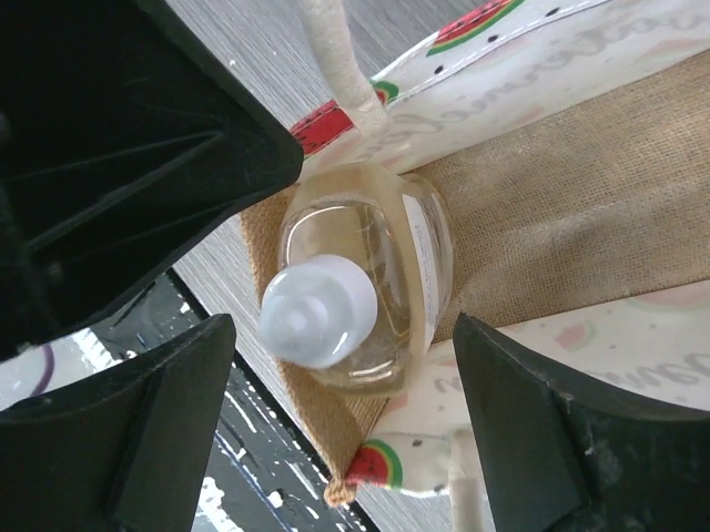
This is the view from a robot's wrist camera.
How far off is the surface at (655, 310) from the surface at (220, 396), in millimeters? Just about 225 mm.
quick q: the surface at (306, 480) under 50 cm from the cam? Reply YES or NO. YES
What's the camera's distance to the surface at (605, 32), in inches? Around 6.4 in.
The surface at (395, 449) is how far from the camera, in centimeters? Depth: 17.2 cm.
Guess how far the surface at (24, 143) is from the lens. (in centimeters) The depth is 6.8 cm.
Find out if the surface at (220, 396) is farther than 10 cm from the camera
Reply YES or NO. YES
